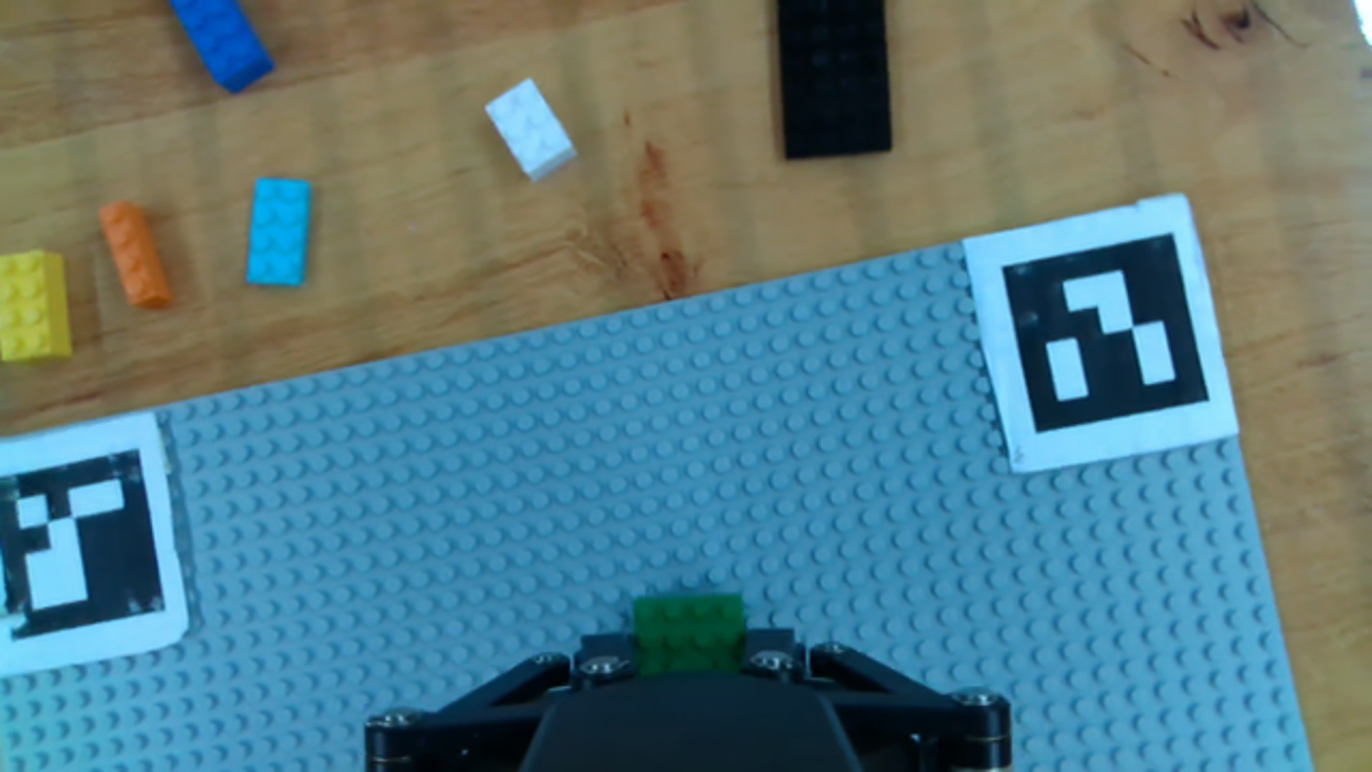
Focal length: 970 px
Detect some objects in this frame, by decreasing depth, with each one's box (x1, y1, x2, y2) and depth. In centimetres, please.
light blue toy brick: [247, 178, 311, 287], 29.2 cm
black and white marker: [0, 414, 189, 676], 29.1 cm
yellow toy brick: [0, 251, 71, 362], 29.0 cm
orange toy brick: [99, 202, 172, 309], 29.0 cm
white toy brick: [487, 79, 577, 180], 28.5 cm
black toy brick: [778, 0, 892, 159], 28.5 cm
gray studded baseplate: [0, 247, 1312, 772], 28.0 cm
black and white marker: [965, 195, 1239, 472], 27.8 cm

